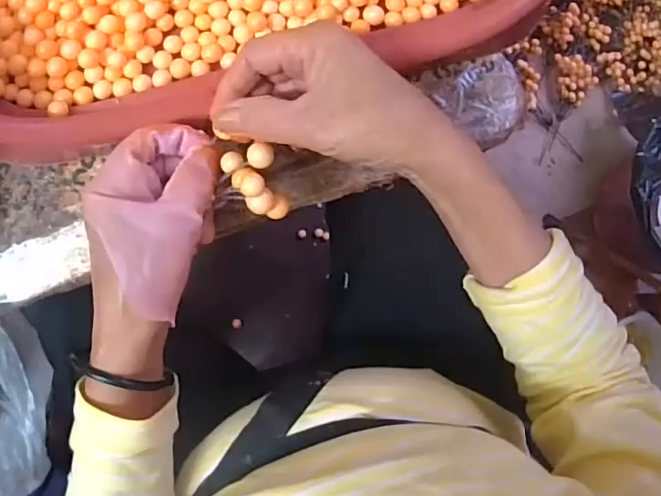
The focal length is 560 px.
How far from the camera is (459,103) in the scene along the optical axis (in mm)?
370

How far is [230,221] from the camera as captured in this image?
1.163 feet

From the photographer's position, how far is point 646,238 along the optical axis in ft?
2.365

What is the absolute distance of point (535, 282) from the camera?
31.2cm

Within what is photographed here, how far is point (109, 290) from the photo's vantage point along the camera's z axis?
0.277 metres

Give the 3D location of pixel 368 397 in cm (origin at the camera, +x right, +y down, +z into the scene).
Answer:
(2.6, 9.5, 35.1)

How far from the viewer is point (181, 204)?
0.289m

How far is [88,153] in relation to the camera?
0.348 m

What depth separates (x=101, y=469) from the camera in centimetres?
28.7

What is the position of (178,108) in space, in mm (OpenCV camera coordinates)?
(-94, -90, 339)

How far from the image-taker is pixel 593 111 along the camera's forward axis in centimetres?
85.0
